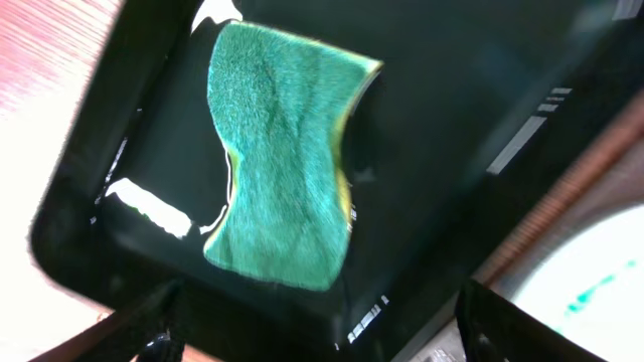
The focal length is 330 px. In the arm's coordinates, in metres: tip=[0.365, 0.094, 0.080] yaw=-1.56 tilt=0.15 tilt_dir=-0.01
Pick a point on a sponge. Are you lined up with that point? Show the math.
Sponge: at (287, 81)
Spot straight below the gripper: (320, 215)
Offset right in the image ≈ -0.013 m
Offset up in the image ≈ 0.060 m
Image right, in the arm's axes = (cos(yaw), sin(yaw)) = (cos(-1.56), sin(-1.56)) = (0.011, -1.000)
Image up, in the arm's axes = (-sin(yaw), cos(yaw)) = (1.000, 0.011)
Move = offset right * image right + offset up * image up = -0.013 * (0.011, -1.000) + 0.060 * (1.000, 0.011) = (0.060, 0.014) m
Goal = tip + move = (0.365, 0.094) + (0.060, 0.014) = (0.425, 0.108) m
Length of the move = sqrt(0.060^2 + 0.014^2) = 0.062 m
Lined up (within 0.02 m)? 0.062 >= 0.02, so no
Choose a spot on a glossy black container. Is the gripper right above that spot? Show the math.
Glossy black container: at (488, 59)
Spot straight below the gripper: (320, 215)
Offset right in the image ≈ 0.083 m
Offset up in the image ≈ 0.071 m
Image right, in the arm's axes = (cos(yaw), sin(yaw)) = (cos(-1.56), sin(-1.56)) = (0.011, -1.000)
Image up, in the arm's axes = (-sin(yaw), cos(yaw)) = (1.000, 0.011)
Move = offset right * image right + offset up * image up = 0.083 * (0.011, -1.000) + 0.071 * (1.000, 0.011) = (0.072, -0.082) m
Goal = tip + move = (0.365, 0.094) + (0.072, -0.082) = (0.437, 0.012) m
Length of the move = sqrt(0.072^2 + (-0.082)^2) = 0.109 m
Lined up (within 0.02 m)? 0.109 >= 0.02, so no
